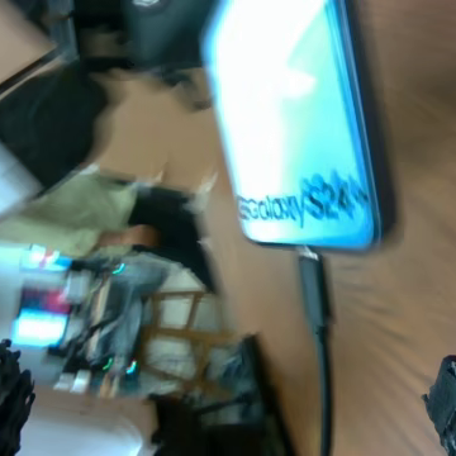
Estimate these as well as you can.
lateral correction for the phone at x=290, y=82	right
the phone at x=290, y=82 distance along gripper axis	38 mm
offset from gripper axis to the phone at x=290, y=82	right: 13 mm; up: 61 mm
